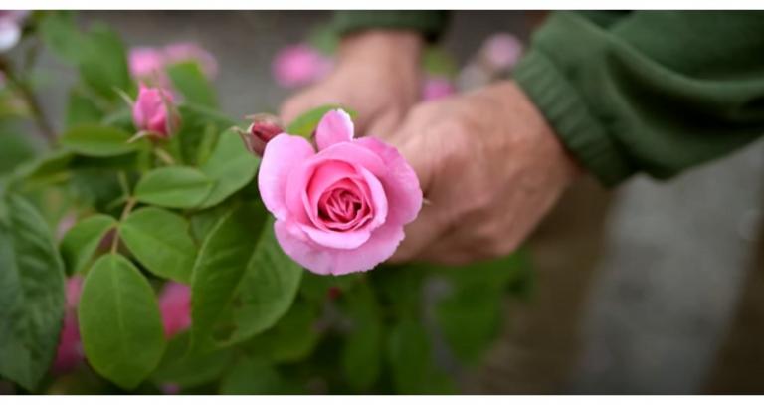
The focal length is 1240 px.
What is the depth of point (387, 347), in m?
0.799
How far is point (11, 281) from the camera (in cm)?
61.9
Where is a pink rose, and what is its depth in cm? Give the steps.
Position in the image: (337, 197)
Endpoints: (266, 149), (401, 239)
Apparent span = sqrt((401 - 266)^2 + (239 - 149)^2) = 162 px
Actual span ≈ 7.1 cm
Distance = focal length * actual span / apparent span = 1240 * 7.1 / 162 = 54.3 cm
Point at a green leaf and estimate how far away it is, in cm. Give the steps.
Position in the image: (220, 274)
Endpoints: (196, 348), (241, 207)
Apparent span = sqrt((241 - 196)^2 + (348 - 207)^2) = 148 px
Actual span ≈ 7.1 cm
Distance = focal length * actual span / apparent span = 1240 * 7.1 / 148 = 59.5 cm
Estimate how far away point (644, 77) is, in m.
0.716
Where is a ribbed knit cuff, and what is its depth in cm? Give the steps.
Position in the image: (571, 118)
Endpoints: (523, 57), (620, 181)
Apparent span = sqrt((620 - 523)^2 + (181 - 57)^2) = 157 px
Actual span ≈ 9.4 cm
Distance = focal length * actual span / apparent span = 1240 * 9.4 / 157 = 74.2 cm
